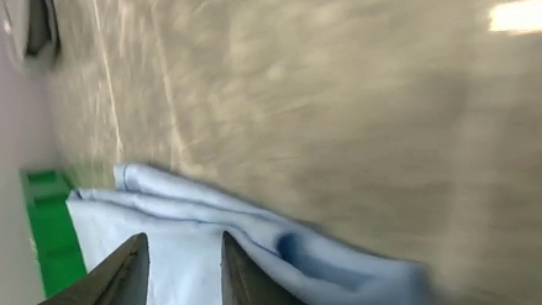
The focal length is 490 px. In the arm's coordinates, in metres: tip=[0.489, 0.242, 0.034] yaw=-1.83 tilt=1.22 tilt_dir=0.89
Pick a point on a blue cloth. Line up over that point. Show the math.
Blue cloth: at (362, 290)
Where the gripper would land: (232, 235)
Offset right in the image ~ 0.060 m
Offset up in the image ~ 0.023 m (measured parallel to the ground, though from here the point appears below the landing spot)
Image right, in the arm's axes = (cos(yaw), sin(yaw)) = (cos(-1.83), sin(-1.83)) = (-0.256, -0.967)
Image up, in the arm's axes = (-sin(yaw), cos(yaw)) = (0.967, -0.256)
Move = offset right * image right + offset up * image up = 0.060 * (-0.256, -0.967) + 0.023 * (0.967, -0.256) = (0.007, -0.064) m
Goal = tip + move = (0.489, 0.242) + (0.007, -0.064) = (0.496, 0.178) m
Length of the move = sqrt(0.007**2 + (-0.064)**2) = 0.064 m
Lined up before moving (within 0.02 m)? 0.064 >= 0.02, so no
